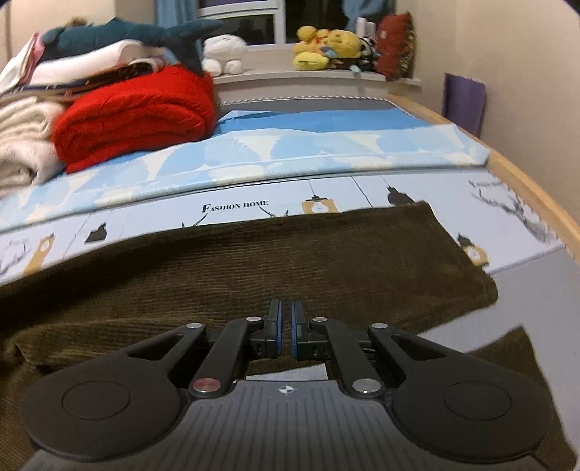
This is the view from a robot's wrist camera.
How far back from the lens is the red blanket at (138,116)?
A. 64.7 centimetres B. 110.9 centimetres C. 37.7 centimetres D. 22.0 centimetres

A. 64.7 centimetres

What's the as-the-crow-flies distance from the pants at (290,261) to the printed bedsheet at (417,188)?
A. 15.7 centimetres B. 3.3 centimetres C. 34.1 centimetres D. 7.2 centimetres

C. 34.1 centimetres

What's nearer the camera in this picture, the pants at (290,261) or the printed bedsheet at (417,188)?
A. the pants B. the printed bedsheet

A. the pants

